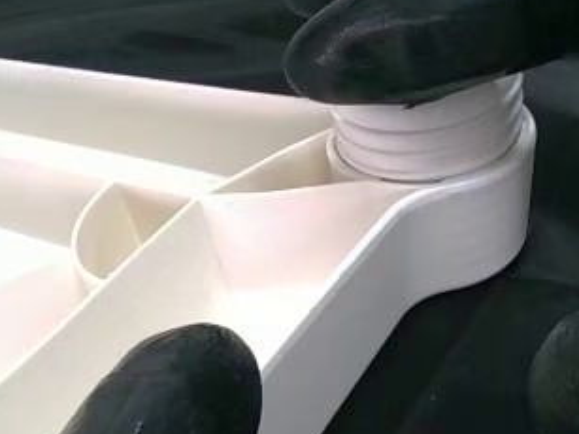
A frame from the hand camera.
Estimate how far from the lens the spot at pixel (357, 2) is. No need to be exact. 17 cm
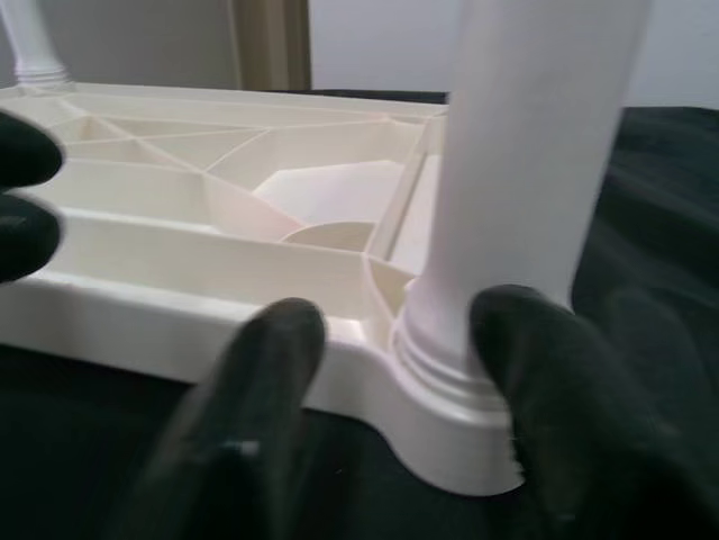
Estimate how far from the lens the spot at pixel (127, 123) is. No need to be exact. 33 cm
